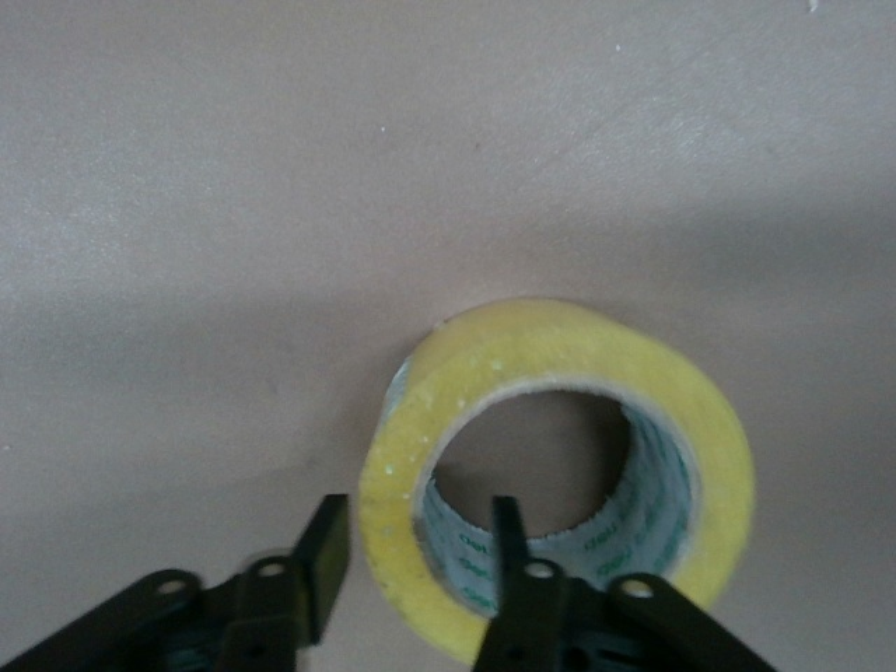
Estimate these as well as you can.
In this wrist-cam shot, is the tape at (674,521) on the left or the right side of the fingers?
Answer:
right
